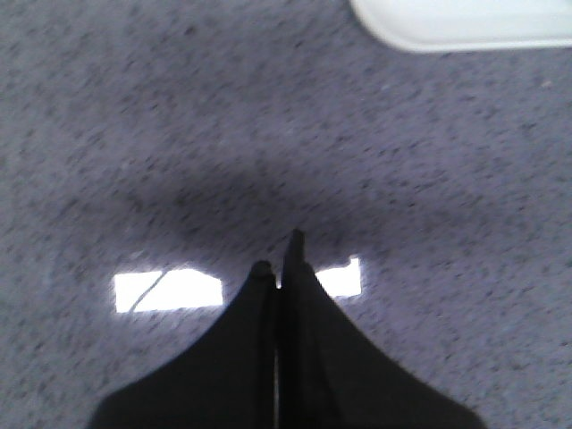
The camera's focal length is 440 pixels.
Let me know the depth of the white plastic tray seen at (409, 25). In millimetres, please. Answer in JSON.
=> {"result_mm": 212}
